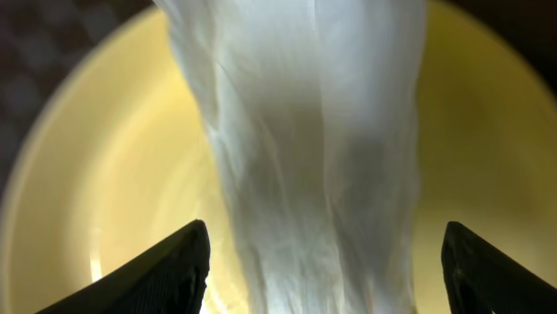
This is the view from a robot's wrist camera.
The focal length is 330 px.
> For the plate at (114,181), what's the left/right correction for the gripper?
Left by 7.3 cm.
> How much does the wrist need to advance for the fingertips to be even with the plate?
2.5 cm.
